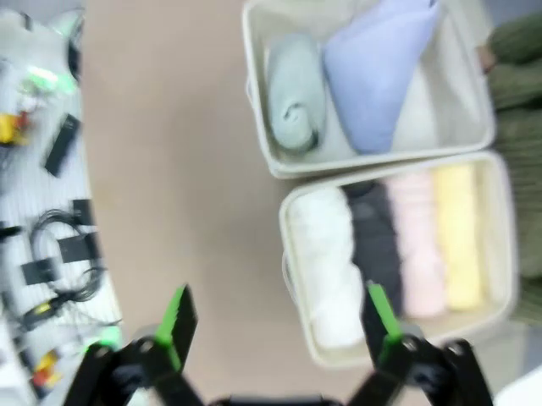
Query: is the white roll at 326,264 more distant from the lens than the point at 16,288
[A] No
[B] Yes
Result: [A] No
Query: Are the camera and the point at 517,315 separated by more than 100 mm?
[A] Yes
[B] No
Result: [A] Yes
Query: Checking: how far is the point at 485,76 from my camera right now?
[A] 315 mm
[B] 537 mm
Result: [A] 315 mm
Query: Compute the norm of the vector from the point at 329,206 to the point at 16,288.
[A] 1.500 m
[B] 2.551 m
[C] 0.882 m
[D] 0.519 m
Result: [C] 0.882 m
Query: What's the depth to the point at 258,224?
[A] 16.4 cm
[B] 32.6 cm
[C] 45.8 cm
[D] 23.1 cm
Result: [C] 45.8 cm
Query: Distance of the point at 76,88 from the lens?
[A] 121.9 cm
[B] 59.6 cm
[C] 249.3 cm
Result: [B] 59.6 cm
